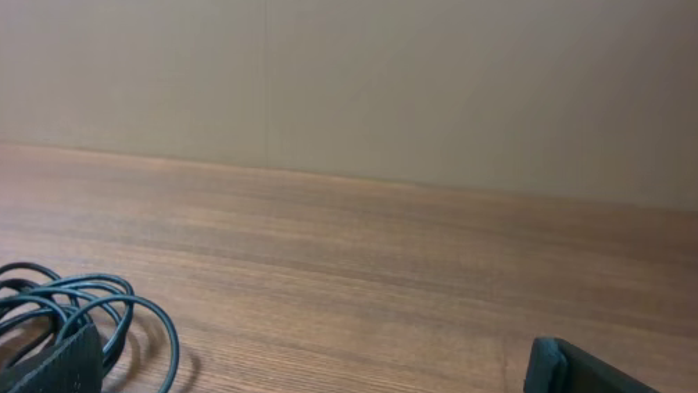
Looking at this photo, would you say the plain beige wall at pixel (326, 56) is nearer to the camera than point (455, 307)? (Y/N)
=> N.
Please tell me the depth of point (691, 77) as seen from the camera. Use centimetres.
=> 52.7 centimetres.
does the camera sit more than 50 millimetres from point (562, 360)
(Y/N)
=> Y.
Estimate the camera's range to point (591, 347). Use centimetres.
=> 36.3 centimetres.
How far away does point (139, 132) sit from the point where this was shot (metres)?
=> 0.665 metres.
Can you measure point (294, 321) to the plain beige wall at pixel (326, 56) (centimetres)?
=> 35.0 centimetres.
